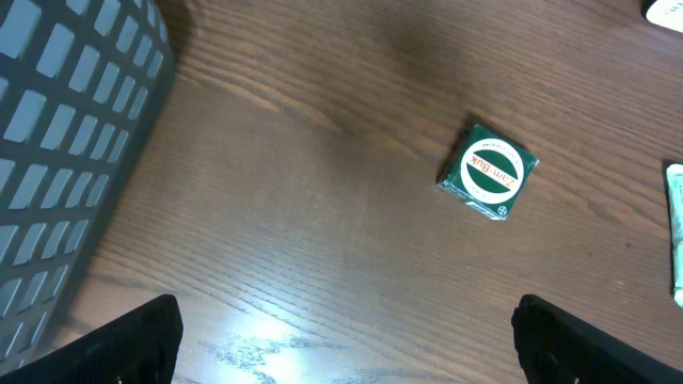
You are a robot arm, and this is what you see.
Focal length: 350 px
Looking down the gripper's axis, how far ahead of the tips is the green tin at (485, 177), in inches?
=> About 7.9 inches along the axis.
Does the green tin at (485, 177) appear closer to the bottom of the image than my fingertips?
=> No.
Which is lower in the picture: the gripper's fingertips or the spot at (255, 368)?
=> The spot at (255, 368) is lower in the picture.
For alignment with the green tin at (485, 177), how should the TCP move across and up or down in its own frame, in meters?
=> The gripper should go 0.121 meters to the right and 0.046 meters down.
